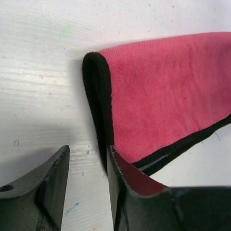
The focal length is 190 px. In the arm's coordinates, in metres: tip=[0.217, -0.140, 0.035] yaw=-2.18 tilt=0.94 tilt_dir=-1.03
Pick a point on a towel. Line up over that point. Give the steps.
Towel: pixel (173, 91)
Going straight down, the gripper lands at: (75, 143)
Error right in the picture ≈ 0.125 m
Error up in the picture ≈ 0.055 m
Picture right, in the arm's axes = (cos(yaw), sin(yaw)) = (cos(-2.18), sin(-2.18)) = (-0.572, -0.820)
Picture up, in the arm's axes = (-sin(yaw), cos(yaw)) = (0.820, -0.572)
Move = error right * picture right + error up * picture up = 0.125 * (-0.572, -0.820) + 0.055 * (0.820, -0.572) = (-0.026, -0.134) m
Goal = tip + move = (0.217, -0.140) + (-0.026, -0.134) = (0.191, -0.274) m
Length of the move = sqrt((-0.026)^2 + (-0.134)^2) = 0.136 m
Already lined up (within 0.02 m)? 0.136 >= 0.02, so no
